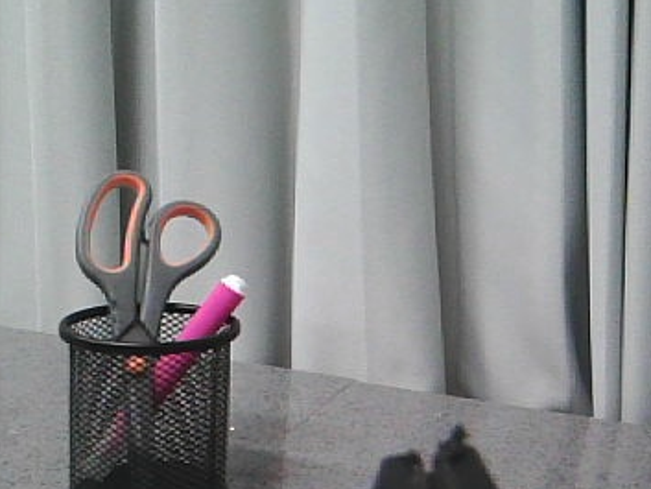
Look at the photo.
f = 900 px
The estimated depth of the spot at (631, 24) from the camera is 634 mm.
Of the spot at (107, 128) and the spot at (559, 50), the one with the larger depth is the spot at (107, 128).
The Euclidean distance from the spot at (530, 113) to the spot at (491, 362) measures 201 mm.
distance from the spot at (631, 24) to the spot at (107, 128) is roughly 429 mm
